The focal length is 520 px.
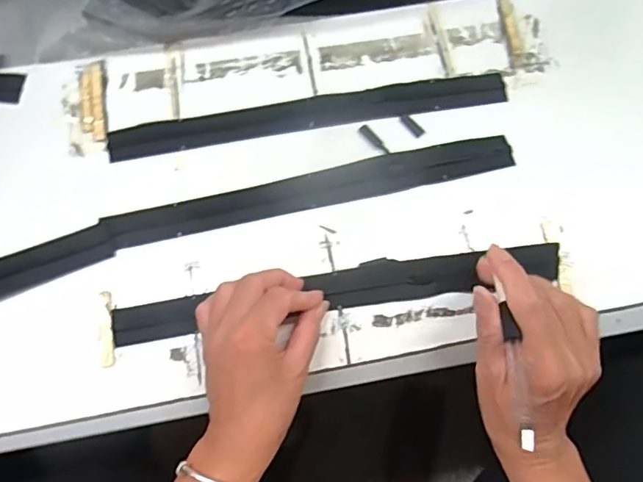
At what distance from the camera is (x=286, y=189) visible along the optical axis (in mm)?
440

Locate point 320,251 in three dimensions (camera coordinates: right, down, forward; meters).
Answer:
(-0.001, 0.009, 0.426)

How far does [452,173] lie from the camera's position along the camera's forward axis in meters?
0.444

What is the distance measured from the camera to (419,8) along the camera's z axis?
19.48 inches

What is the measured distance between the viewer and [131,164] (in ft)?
1.462

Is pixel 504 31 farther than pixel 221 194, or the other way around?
pixel 504 31

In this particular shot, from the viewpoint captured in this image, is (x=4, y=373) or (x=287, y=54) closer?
(x=287, y=54)

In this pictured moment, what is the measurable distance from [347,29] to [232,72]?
0.116 meters

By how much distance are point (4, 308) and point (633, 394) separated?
711 millimetres

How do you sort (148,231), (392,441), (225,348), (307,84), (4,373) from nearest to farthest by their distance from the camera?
(225,348)
(148,231)
(307,84)
(4,373)
(392,441)

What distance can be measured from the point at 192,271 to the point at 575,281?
31.2cm

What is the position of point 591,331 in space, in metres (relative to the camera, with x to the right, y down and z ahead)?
(0.184, 0.062, 0.353)

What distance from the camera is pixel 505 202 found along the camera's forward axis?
1.449 feet

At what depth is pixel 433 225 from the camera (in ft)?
1.425

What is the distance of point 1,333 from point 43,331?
0.154ft

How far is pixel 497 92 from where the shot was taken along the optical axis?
0.470 metres

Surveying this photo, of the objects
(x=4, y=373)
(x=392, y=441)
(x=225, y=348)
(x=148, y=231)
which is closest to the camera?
(x=225, y=348)

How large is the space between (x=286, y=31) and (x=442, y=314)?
296 millimetres

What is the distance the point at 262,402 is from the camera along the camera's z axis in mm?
342

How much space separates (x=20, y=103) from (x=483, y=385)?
17.72 inches

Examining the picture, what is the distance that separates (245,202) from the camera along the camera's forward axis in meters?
0.439

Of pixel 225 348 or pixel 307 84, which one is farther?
pixel 307 84

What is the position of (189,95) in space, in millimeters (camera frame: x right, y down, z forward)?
(-119, -131, 468)
